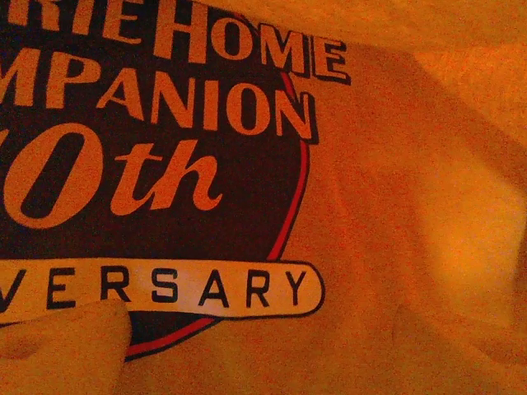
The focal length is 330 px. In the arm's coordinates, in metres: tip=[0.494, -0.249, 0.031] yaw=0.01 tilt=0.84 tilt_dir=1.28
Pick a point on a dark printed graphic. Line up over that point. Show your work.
Dark printed graphic: at (156, 189)
Spot straight below the gripper: (248, 318)
Error right in the picture ~ -0.033 m
Error up in the picture ~ 0.040 m
Picture right, in the arm's axes = (cos(yaw), sin(yaw)) = (cos(0.01), sin(0.01)) = (1.000, 0.010)
Picture up, in the arm's axes = (-sin(yaw), cos(yaw)) = (-0.010, 1.000)
Move = error right * picture right + error up * picture up = -0.033 * (1.000, 0.010) + 0.040 * (-0.010, 1.000) = (-0.033, 0.040) m
New position = tip + move = (0.494, -0.249) + (-0.033, 0.040) = (0.461, -0.209) m
Length of the move = sqrt((-0.033)**2 + 0.040**2) = 0.052 m
Lined up before moving (within 0.02 m)? 0.052 >= 0.02, so no
